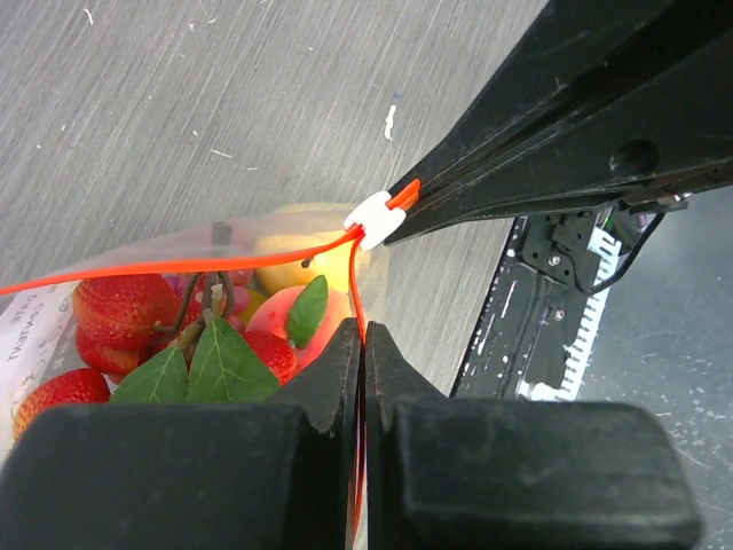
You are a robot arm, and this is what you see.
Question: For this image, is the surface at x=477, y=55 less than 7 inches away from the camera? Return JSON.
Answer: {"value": false}

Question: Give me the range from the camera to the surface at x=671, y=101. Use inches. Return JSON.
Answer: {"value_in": 3.2}

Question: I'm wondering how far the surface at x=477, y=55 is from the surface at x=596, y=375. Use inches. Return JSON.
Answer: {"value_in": 13.5}

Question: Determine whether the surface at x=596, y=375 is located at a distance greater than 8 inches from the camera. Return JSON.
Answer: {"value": true}

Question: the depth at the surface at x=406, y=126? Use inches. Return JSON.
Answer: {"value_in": 16.1}

